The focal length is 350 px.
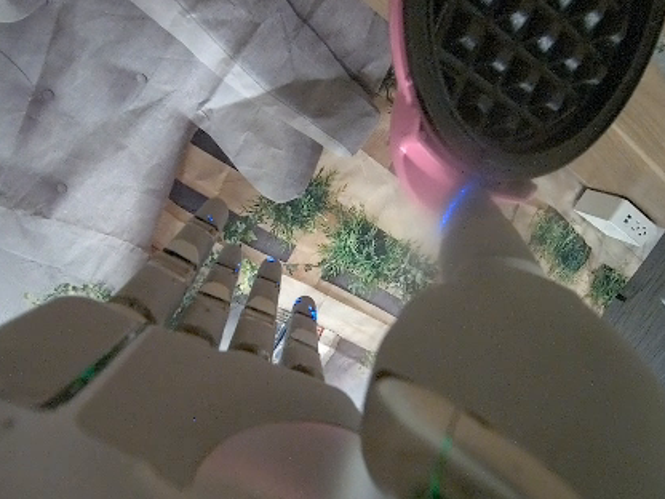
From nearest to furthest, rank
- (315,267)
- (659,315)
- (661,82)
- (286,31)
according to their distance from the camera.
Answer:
(661,82) < (286,31) < (315,267) < (659,315)

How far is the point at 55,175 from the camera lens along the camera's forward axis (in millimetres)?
398

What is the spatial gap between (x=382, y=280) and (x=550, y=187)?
373 mm

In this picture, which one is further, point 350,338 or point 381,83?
point 350,338

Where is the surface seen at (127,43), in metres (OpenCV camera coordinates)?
(-0.235, -0.217, 0.383)

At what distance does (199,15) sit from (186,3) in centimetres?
1.7

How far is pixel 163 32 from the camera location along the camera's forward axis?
39.7 centimetres

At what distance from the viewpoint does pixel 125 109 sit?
0.410m

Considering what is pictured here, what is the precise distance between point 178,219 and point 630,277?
103.2 cm

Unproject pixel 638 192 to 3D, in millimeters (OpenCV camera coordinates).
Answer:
(507, -86, 689)

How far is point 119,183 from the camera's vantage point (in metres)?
0.440

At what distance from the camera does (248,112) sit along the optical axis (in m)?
0.486

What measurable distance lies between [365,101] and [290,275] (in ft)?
0.849

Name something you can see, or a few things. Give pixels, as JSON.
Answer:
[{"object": "lid", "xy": [528, 45]}]

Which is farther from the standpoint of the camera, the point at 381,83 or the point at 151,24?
the point at 381,83

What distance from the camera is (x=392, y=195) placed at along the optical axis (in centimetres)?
58.4

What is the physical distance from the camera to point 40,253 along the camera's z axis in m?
0.419

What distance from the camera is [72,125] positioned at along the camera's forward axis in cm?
38.9
